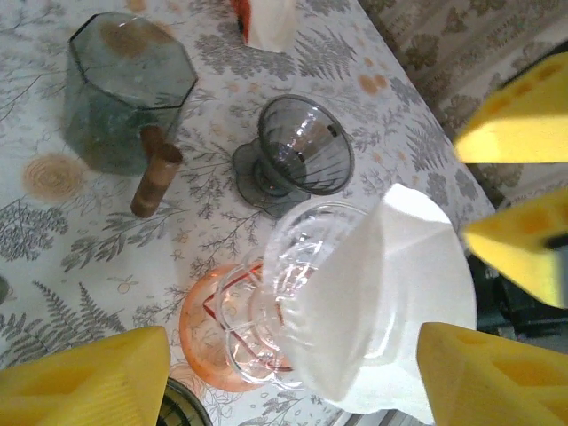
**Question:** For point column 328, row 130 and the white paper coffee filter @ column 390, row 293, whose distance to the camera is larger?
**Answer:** Point column 328, row 130.

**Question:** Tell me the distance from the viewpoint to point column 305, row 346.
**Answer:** 14.5 cm.

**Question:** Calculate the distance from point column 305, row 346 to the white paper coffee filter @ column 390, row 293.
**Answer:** 7.8 cm.

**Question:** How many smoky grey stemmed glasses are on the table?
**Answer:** One

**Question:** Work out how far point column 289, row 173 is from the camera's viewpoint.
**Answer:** 38.6 cm.

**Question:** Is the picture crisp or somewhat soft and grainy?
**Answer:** Somewhat soft and grainy

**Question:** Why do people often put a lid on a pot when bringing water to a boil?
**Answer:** A lid keeps heat and steam in, so the water boils sooner.

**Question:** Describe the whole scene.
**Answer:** Several pieces of glassware stand on a pale tabletop covered with a printed pattern of leaves and flowers. A white paper piece sits in clear glassware near the middle, with a smoky stemmed glass and a grey-green mug-like vessel nearby. Yellow gripper parts reach in from the edges of the view.

